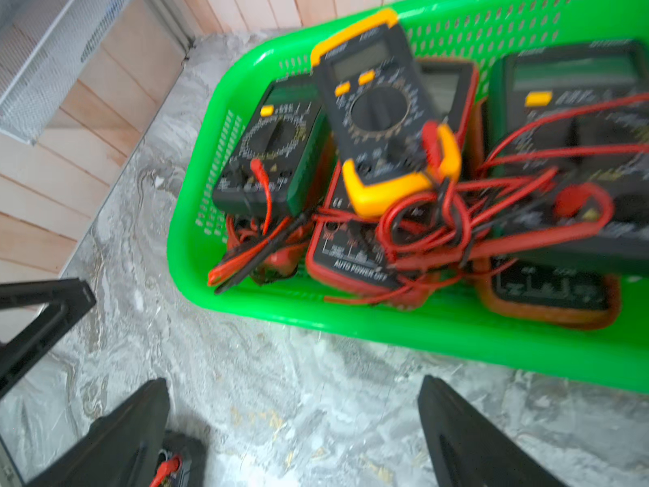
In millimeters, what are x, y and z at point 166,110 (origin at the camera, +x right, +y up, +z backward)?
(-295, 231, -474)

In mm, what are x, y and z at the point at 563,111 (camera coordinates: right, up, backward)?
(148, 77, -187)

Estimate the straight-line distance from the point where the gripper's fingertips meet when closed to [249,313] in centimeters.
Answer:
11.0

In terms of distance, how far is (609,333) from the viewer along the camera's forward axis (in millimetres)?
187

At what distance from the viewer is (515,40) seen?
0.247 metres

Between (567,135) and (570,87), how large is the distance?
5.1 cm

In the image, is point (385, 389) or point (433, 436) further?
point (385, 389)

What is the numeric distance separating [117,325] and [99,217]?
19.8 cm

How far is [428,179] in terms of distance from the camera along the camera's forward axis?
152mm

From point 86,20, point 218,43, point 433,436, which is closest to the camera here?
point 433,436

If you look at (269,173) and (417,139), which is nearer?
(417,139)

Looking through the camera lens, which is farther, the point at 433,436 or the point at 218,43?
the point at 218,43

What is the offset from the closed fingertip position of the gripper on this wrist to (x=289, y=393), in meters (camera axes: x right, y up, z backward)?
(-0.025, -0.085, -0.167)

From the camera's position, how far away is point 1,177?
1.170ft

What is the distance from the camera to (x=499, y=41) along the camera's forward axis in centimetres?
24.9

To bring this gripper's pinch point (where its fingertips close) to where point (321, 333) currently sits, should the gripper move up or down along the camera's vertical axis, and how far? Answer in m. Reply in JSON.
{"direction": "down", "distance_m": 0.034}

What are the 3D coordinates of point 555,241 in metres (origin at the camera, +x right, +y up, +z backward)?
(0.109, 0.001, -0.143)

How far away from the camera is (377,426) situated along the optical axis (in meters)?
0.237

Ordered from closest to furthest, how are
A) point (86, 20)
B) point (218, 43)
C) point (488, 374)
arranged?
point (488, 374) → point (86, 20) → point (218, 43)

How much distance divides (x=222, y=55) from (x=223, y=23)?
65mm

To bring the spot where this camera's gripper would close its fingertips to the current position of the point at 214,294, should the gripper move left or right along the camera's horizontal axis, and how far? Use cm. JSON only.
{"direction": "left", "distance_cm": 7.3}

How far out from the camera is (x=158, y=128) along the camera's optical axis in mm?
462

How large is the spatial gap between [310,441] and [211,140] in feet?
0.923

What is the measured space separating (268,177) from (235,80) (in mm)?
147

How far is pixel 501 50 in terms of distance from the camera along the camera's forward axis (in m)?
0.253

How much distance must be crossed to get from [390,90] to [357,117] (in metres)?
0.027

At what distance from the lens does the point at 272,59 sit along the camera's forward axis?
0.953 feet
